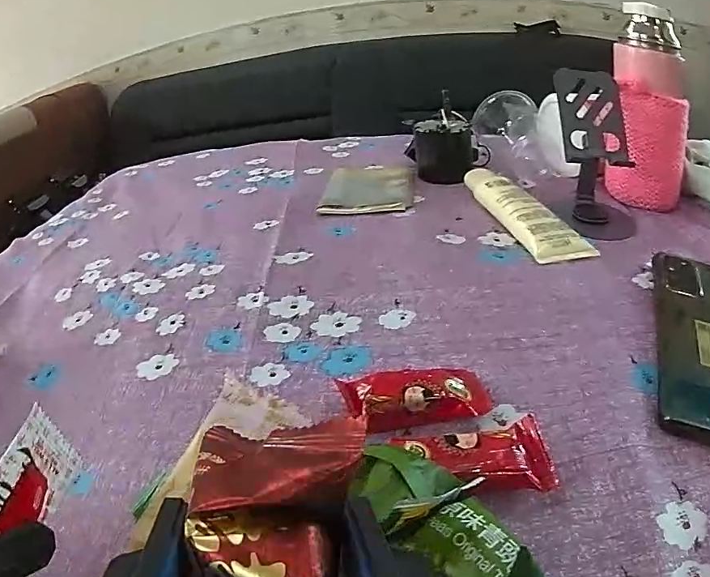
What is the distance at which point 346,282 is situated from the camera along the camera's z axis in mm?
320

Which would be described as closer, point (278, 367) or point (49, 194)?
point (278, 367)

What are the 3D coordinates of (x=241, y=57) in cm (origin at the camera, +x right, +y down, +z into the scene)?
(-35.8, -83.1, 159.5)

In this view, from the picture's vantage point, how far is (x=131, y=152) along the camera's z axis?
1553mm

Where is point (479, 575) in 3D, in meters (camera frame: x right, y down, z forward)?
(0.039, 0.079, 0.122)

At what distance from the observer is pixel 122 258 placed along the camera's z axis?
1.338ft

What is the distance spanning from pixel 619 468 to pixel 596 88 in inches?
12.00

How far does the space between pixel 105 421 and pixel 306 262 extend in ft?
0.576

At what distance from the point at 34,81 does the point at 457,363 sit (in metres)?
2.259

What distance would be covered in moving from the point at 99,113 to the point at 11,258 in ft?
4.870

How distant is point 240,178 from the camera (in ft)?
1.839

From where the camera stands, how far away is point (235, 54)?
5.225 ft

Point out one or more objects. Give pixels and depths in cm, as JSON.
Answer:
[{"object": "small booklet", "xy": [370, 190], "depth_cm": 45.3}, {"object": "dark red foil snack packet", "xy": [269, 531], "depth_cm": 9.2}, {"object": "black cup", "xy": [443, 150], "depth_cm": 46.6}, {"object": "pink flask", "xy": [649, 142], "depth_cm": 35.9}, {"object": "cream tube", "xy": [528, 223], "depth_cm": 34.4}, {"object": "phone stand", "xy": [593, 158], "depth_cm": 35.7}]

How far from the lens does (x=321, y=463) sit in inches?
3.86

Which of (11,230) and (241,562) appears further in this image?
(11,230)

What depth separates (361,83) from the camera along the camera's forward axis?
137.3cm

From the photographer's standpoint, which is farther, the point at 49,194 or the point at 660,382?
the point at 49,194

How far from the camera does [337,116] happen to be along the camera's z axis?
140.3cm
